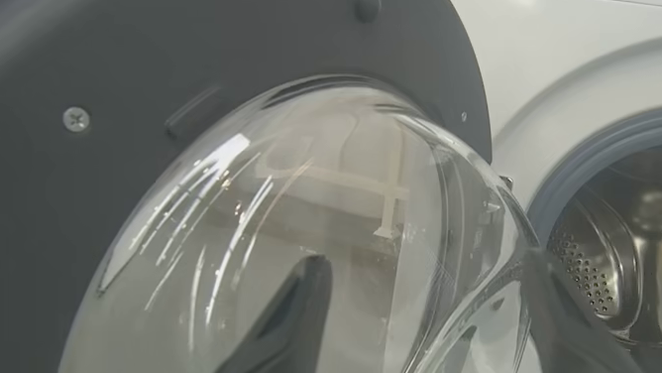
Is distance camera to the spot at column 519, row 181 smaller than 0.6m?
Yes.

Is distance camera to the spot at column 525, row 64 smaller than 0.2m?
No.

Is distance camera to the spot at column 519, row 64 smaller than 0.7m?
Yes.

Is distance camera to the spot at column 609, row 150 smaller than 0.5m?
Yes.

